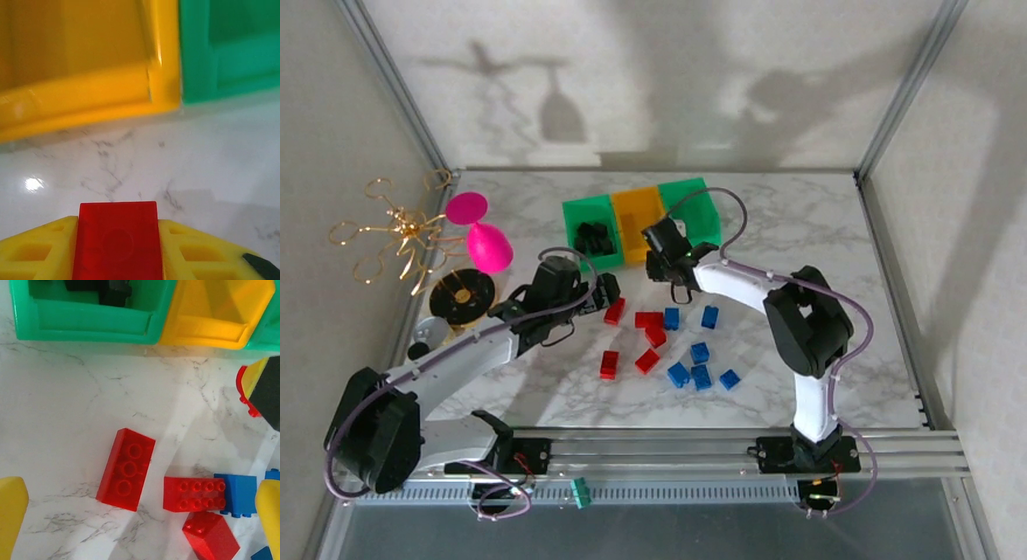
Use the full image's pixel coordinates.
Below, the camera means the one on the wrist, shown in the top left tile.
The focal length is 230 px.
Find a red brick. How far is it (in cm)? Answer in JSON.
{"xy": [117, 235], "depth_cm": 8.3}
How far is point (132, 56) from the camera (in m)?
0.160
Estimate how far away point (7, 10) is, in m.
0.180
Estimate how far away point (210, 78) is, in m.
0.114
